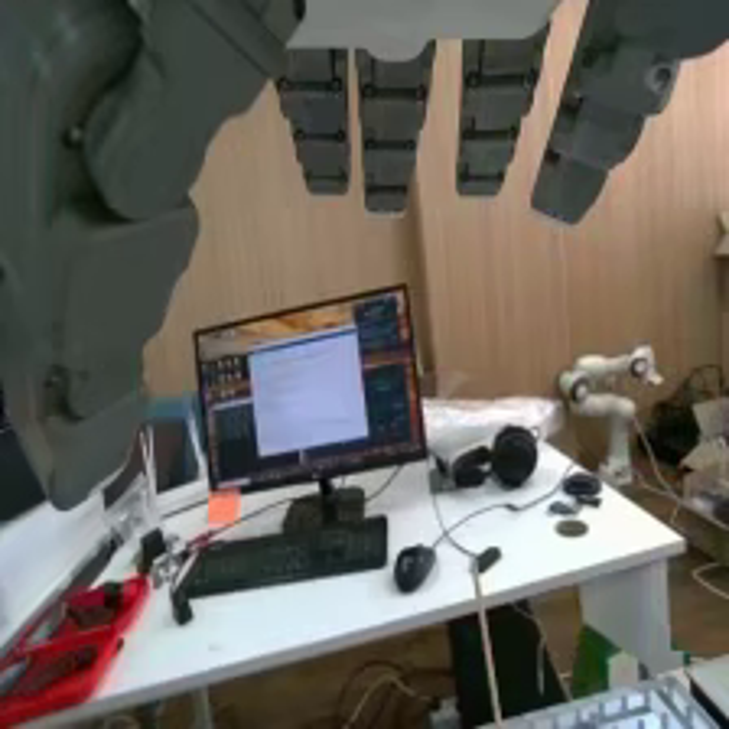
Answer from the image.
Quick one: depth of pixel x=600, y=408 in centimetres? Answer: Pixel x=600, y=408 sits about 248.9 cm away.
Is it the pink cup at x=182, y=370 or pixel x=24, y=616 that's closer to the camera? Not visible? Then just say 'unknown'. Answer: unknown
